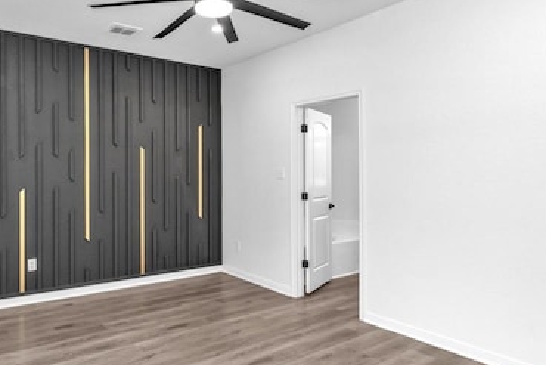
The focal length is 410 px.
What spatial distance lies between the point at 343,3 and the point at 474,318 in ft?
8.64

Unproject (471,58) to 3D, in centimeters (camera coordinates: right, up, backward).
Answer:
(140, 90, -328)

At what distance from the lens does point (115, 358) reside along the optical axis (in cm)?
284

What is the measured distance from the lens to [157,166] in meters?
4.84

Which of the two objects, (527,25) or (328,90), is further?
(328,90)

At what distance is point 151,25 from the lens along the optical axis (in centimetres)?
376

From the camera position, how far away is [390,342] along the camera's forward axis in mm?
3469

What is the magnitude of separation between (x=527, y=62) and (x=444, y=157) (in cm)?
79

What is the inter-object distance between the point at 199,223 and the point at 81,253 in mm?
1587

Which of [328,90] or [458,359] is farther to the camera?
[328,90]

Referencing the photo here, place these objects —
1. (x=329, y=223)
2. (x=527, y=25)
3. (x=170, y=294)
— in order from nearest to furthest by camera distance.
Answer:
1. (x=527, y=25)
2. (x=170, y=294)
3. (x=329, y=223)

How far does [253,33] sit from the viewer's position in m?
4.16

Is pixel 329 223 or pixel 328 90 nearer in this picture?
pixel 328 90

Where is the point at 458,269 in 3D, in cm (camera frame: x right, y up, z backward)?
(134, -65, -336)

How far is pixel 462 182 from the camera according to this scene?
3328 mm

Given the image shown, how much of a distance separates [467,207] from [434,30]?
1.38 m

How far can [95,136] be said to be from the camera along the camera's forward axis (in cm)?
427

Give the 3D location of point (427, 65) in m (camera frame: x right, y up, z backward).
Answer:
(1.17, 0.92, -3.50)

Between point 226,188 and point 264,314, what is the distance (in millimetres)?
2014

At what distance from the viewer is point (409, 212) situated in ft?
11.9

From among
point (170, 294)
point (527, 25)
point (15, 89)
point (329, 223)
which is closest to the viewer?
point (527, 25)

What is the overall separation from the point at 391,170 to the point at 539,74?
3.87 ft

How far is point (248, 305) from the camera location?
422cm
